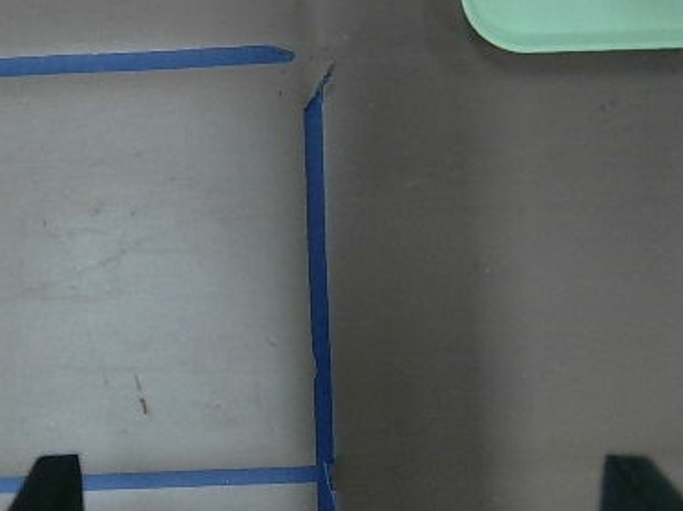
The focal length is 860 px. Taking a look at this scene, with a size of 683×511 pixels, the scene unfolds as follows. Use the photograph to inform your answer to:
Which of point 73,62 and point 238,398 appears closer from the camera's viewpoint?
point 73,62

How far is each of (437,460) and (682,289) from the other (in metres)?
0.167

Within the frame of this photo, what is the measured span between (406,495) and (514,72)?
0.248 metres

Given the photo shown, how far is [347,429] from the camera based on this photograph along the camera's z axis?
50.0 centimetres

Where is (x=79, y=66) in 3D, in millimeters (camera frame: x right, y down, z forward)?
(-142, -102, 448)

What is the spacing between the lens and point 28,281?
470 millimetres

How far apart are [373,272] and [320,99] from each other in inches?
3.97

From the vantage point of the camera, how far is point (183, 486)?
0.500 metres

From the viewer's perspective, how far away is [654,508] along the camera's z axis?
12.7cm

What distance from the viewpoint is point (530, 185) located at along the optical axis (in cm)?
47.8

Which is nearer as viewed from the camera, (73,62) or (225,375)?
(73,62)

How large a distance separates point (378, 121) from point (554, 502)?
0.243 m

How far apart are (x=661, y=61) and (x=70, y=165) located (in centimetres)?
32.5

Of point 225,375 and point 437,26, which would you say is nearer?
point 437,26

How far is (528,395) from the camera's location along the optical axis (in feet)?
1.647

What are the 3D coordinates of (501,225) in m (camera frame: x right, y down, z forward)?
(0.088, -0.017, 0.481)

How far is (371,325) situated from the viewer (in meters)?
0.488

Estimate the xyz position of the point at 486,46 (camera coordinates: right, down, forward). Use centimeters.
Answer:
(7.8, -11.2, 46.1)

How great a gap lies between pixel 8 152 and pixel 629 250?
34.7 centimetres

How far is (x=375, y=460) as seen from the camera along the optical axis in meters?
0.504

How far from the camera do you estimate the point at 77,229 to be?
466 mm
